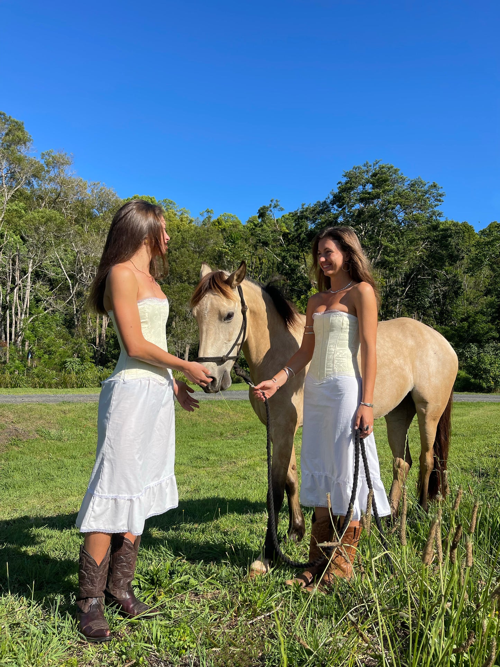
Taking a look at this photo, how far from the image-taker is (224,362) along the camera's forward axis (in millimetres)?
3223

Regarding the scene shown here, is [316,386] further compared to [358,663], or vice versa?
[316,386]

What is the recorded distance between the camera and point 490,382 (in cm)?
1988

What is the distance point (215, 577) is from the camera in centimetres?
297

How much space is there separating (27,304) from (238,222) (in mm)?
26651

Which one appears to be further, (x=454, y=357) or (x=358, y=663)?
(x=454, y=357)

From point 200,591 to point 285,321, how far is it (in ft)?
6.95

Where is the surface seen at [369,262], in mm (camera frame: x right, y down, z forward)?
(808, -478, 2961)

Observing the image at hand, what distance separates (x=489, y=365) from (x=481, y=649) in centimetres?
2130

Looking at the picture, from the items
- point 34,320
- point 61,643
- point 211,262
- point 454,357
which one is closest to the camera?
point 61,643

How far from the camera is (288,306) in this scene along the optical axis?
3.79m

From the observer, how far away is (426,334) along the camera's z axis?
15.2 feet

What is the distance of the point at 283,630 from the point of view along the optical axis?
2223 millimetres

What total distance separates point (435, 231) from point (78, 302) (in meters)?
25.0

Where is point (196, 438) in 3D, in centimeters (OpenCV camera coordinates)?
(-124, 242, 1009)

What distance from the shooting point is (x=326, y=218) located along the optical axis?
2911 cm

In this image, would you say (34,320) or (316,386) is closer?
(316,386)

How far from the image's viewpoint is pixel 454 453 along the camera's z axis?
7.60 metres

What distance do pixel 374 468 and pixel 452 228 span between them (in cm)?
2799

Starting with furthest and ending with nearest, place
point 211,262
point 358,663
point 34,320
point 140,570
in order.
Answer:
point 211,262 > point 34,320 > point 140,570 > point 358,663

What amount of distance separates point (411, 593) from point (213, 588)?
1.31m

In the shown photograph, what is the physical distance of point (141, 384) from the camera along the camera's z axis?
240 cm

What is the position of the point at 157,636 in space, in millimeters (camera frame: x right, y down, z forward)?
(-486, 1590, 2301)
